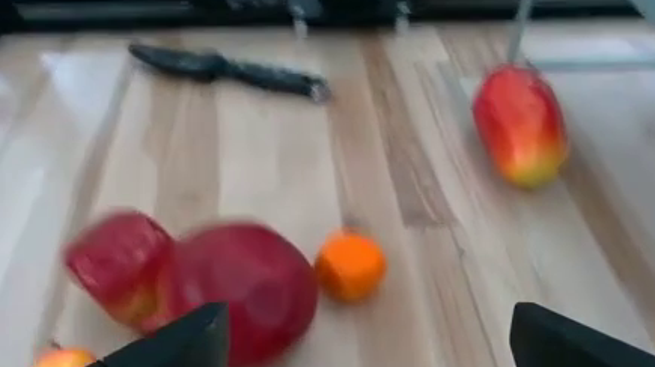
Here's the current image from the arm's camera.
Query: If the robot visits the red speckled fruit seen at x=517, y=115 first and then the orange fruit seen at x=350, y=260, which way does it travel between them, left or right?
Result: left
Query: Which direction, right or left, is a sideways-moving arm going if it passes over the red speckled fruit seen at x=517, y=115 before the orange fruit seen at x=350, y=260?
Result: left
